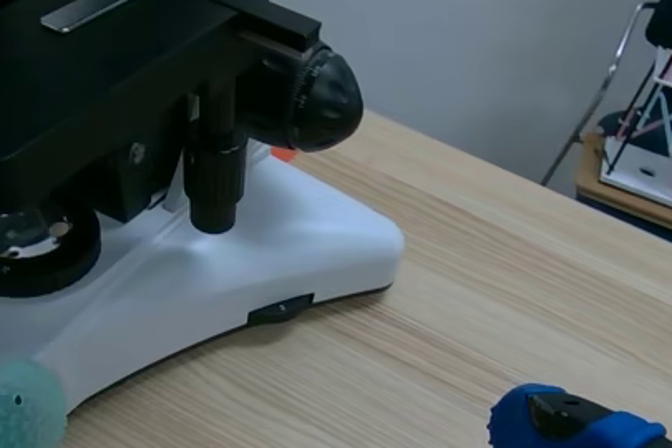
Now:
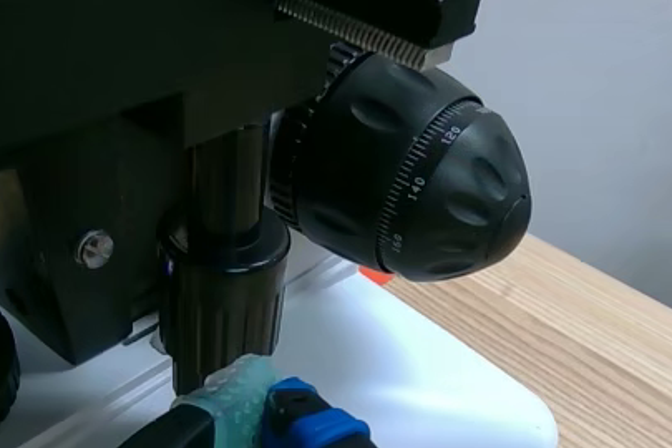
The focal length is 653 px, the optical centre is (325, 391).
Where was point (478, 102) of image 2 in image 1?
[329, 49]
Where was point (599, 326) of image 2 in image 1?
[435, 178]
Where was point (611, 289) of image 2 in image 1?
[443, 151]
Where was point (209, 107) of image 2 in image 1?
[216, 79]
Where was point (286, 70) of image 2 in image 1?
[242, 57]
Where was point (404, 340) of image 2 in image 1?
[305, 195]
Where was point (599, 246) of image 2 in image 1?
[458, 120]
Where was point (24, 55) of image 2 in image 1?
[167, 75]
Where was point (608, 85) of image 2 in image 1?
out of view
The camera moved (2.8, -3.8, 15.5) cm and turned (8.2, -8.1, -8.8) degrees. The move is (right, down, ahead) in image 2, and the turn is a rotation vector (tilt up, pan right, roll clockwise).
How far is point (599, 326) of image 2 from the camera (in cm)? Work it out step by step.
Match in image 1: (435, 178)
Lens distortion: small
Corrected for the turn = (435, 178) rotated by (-8.2, 8.1, 8.8) degrees = (552, 298)
Shift in x = 552 - 599 = -47 px
Pixels from centre = 552 - 325 = 227 px
Depth = (focal length × move right - pixels from centre × move ahead) / shift = (653 × 2.8 - 227 × 15.5) / (-47) = (1828.4 - 3518.5) / (-47) = -1690.1 / (-47) = 36.0 cm
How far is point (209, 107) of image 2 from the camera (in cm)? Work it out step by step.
Match in image 1: (216, 79)
Lens distortion: small
Corrected for the turn = (216, 79) rotated by (-8.2, 8.1, 8.8) degrees = (351, 184)
Shift in x = 351 - 209 = 142 px
Pixels from centre = 351 - 325 = 26 px
Depth = (focal length × move right - pixels from centre × move ahead) / shift = (653 × 2.8 - 26 × 15.5) / 142 = (1828.4 - 403) / 142 = 1425.4 / 142 = 10.0 cm
